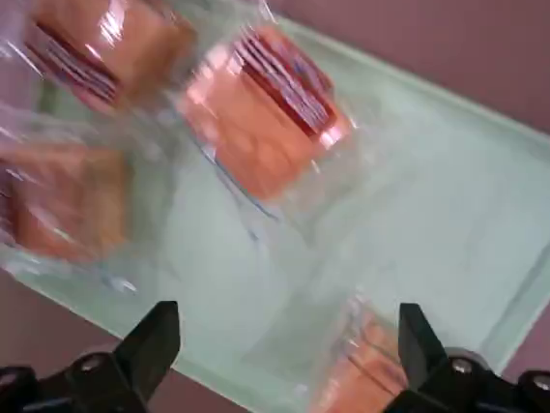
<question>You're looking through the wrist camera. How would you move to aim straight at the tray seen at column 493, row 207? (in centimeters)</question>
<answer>right by 12.1 centimeters, then up by 2.7 centimeters</answer>
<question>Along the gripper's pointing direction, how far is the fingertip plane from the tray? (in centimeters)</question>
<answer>8.4 centimeters</answer>
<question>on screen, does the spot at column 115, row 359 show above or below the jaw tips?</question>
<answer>below</answer>
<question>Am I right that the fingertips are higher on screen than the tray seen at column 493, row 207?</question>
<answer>no</answer>
